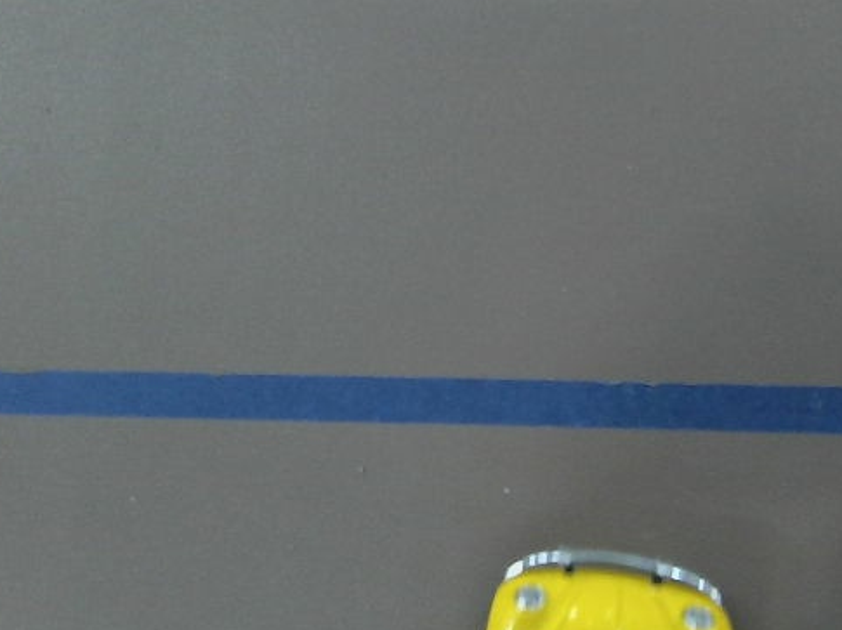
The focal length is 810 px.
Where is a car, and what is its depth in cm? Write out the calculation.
Position in the image: (585, 620)
Edge pixels: (488, 621), (730, 621)
Size in the image = 730 - 488 = 242 px
Real size ≈ 4.5 cm
Distance = focal length * real size / size in the image = 810 * 4.5 / 242 = 15.1 cm
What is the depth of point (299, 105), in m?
0.187
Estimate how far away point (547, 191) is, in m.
0.180
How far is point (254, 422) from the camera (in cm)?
17.7
